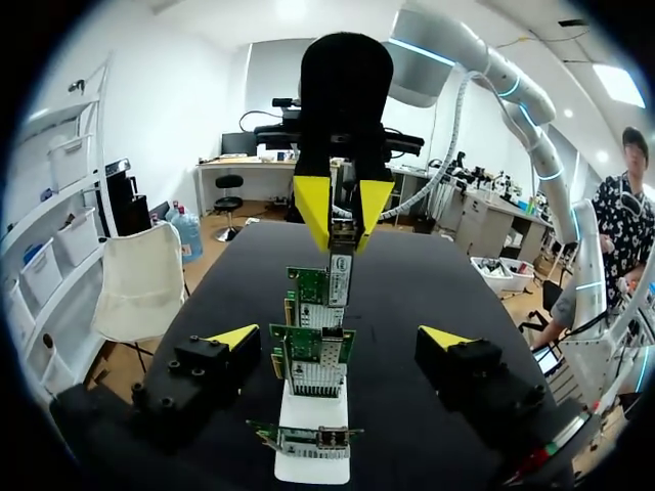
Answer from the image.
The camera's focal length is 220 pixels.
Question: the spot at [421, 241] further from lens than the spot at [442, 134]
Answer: No

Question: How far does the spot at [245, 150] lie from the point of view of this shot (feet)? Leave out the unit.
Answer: 8.7

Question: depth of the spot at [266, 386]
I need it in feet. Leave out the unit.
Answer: 0.8

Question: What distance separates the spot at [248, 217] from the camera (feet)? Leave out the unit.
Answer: 8.5

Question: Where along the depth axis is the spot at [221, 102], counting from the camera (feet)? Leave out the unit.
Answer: 7.3

